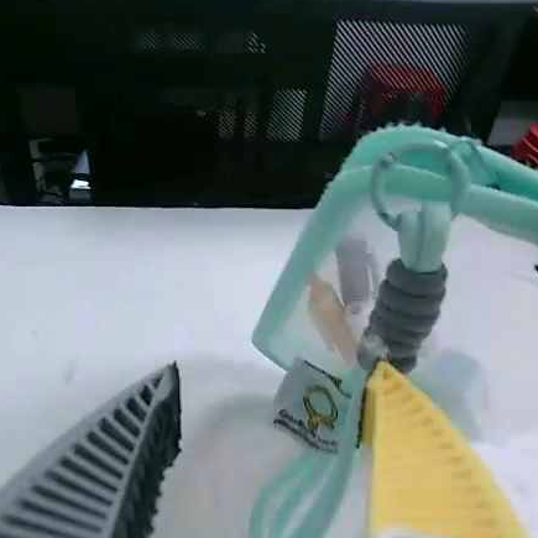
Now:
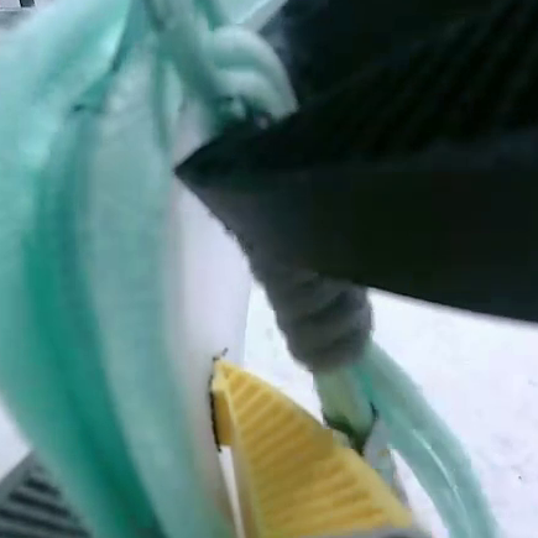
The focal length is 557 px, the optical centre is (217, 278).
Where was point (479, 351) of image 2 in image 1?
out of view
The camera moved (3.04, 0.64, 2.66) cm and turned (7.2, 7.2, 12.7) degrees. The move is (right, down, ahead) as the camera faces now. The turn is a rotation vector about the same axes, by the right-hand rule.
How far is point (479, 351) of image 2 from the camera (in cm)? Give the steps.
Match in image 1: out of view, so can't triangulate
Depth by eye: about 38.9 cm
